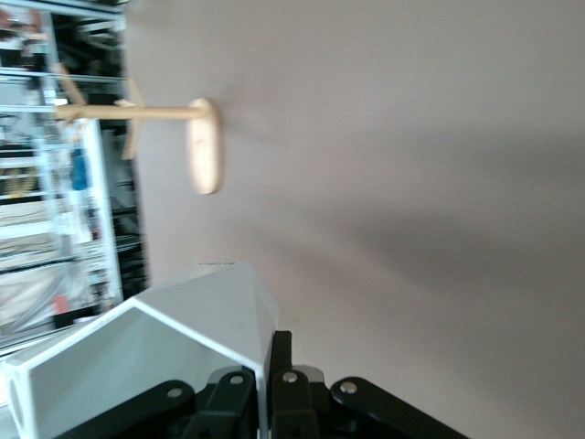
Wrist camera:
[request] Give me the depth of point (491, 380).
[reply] 0.362 meters
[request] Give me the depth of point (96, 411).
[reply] 0.150 meters
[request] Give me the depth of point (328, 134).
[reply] 0.500 meters
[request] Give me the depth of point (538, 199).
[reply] 0.299 meters
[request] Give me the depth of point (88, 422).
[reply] 0.096 meters
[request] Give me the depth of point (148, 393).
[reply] 0.108 meters
